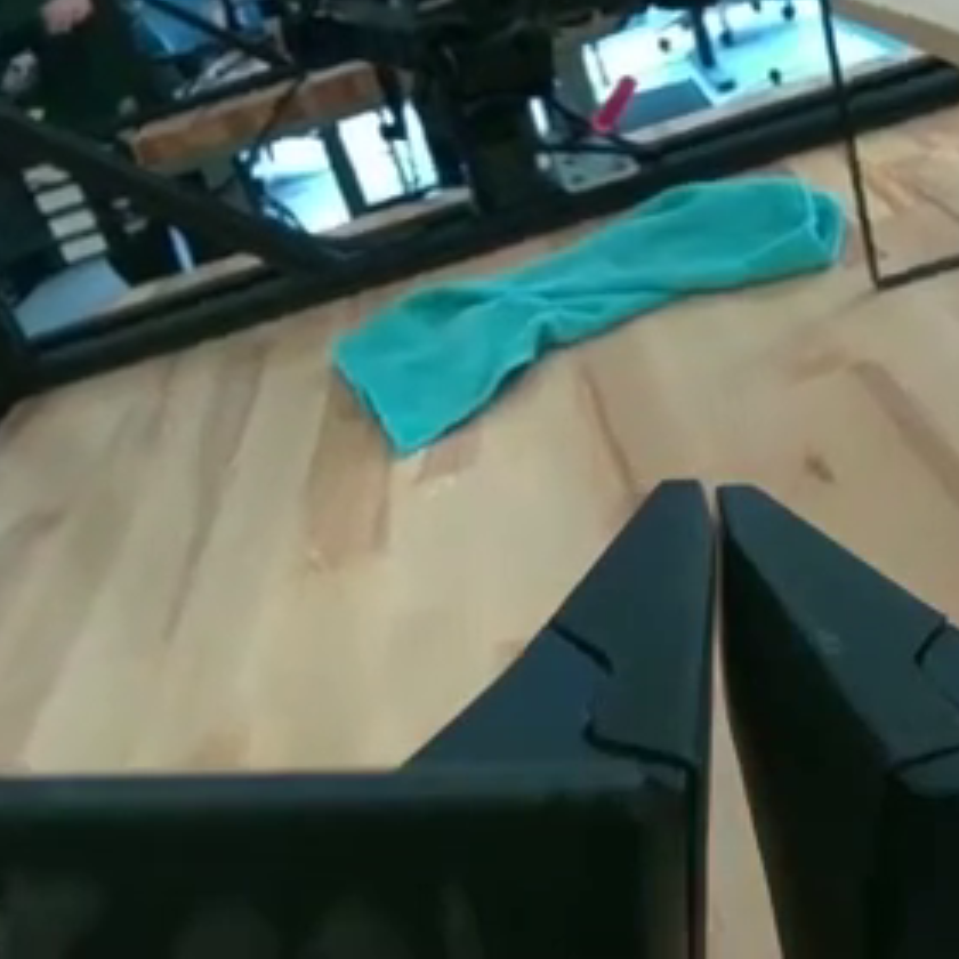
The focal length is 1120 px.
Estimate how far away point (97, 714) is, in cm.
40.7
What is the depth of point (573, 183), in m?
0.766
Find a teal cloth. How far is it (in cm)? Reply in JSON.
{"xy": [738, 234], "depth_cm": 60.2}
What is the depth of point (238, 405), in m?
0.635
